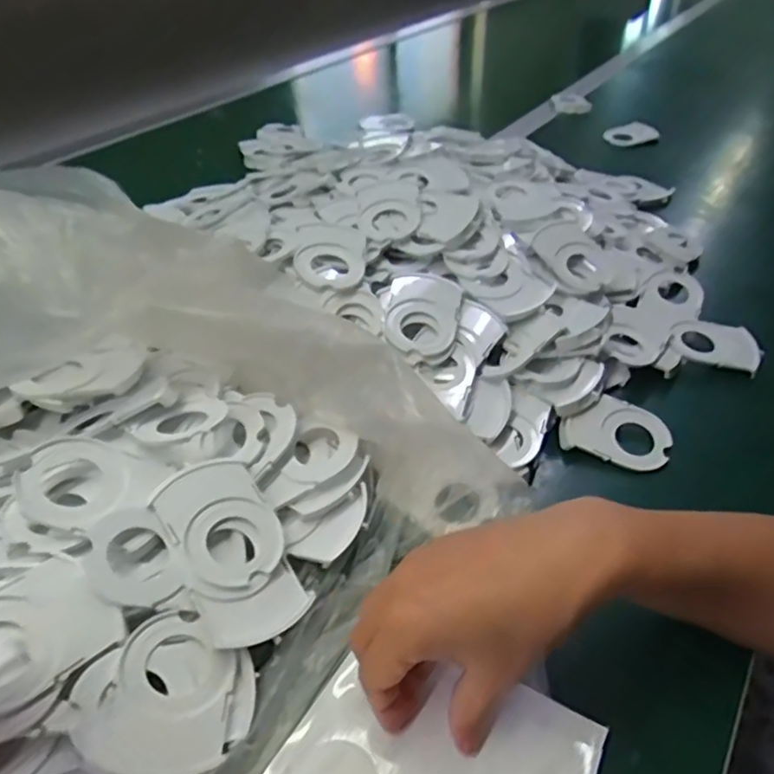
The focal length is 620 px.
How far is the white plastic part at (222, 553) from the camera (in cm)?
34.5
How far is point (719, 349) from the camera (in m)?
0.531
